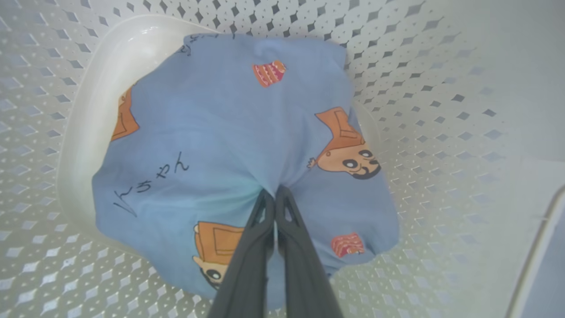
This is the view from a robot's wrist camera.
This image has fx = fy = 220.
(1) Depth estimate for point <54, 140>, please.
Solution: approximately 0.136m
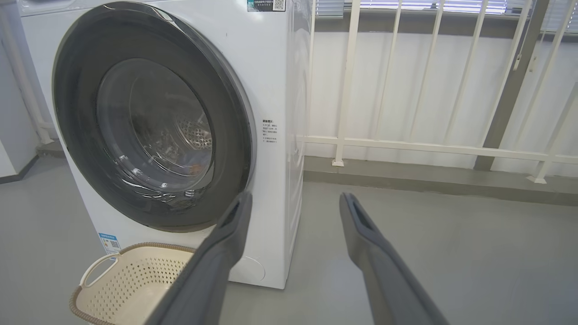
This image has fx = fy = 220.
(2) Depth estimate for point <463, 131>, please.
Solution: approximately 1.118m
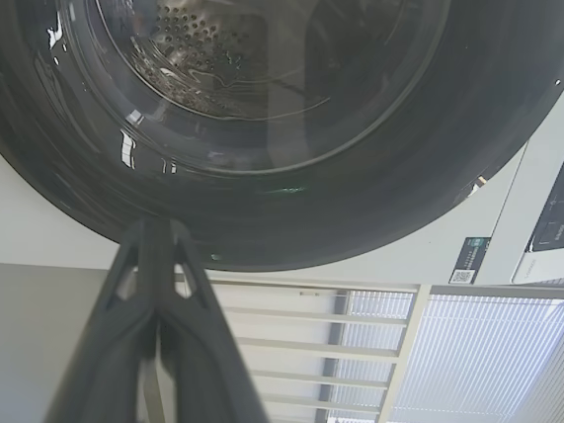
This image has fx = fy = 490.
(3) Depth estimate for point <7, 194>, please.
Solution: approximately 0.449m
